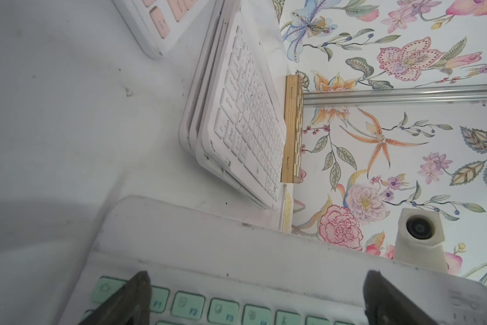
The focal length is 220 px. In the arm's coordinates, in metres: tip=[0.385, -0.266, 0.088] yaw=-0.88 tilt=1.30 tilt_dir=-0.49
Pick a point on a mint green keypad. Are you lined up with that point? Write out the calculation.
Mint green keypad: at (187, 306)
Where the gripper would land if lowered vertically: (126, 258)
Gap right in the image: about -0.010 m (as if seen from straight overhead; perspective puts the point's pixel right of the landing spot)
Gap up in the image: about -0.009 m
Image right, in the arm's axes = (cos(yaw), sin(yaw)) = (cos(-0.88), sin(-0.88)) = (0.637, -0.771)
Image up, in the arm's axes = (-sin(yaw), cos(yaw)) = (0.771, 0.637)
Move = gap right * image right + gap up * image up = -0.010 * (0.637, -0.771) + (-0.009) * (0.771, 0.637) = (-0.013, 0.002) m
Target = tip + move = (0.385, -0.266) + (-0.013, 0.002) = (0.372, -0.264) m
Length of the move = sqrt((-0.013)^2 + 0.002^2) = 0.013 m
Lined up (within 0.02 m)? 0.013 < 0.02, so yes
